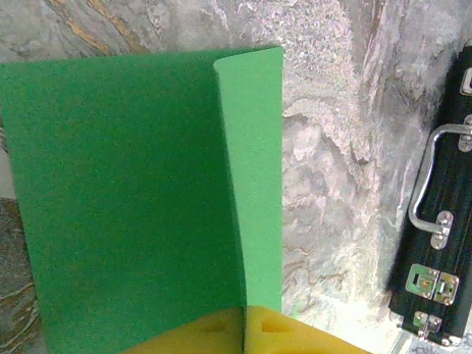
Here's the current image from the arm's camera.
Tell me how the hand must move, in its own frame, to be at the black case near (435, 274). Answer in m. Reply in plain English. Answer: Measured from the fingertips in the tool frame, the black case near (435, 274) lies 0.18 m right, 0.17 m down and 0.23 m forward.
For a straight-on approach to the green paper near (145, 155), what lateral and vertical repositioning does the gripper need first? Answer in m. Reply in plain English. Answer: The lateral and vertical move bringing the gripper in line with the green paper near (145, 155) is 0.02 m left and 0.04 m up.
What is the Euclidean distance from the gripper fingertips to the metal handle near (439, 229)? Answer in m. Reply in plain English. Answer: The gap between the jaw tips and the metal handle near (439, 229) is about 0.33 m.
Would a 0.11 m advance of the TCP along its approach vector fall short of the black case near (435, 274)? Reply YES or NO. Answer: YES.
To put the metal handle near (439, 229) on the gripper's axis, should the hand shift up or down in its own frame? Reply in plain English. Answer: In the end effector's frame, pointing straight at the metal handle near (439, 229) requires the gripper to move down.
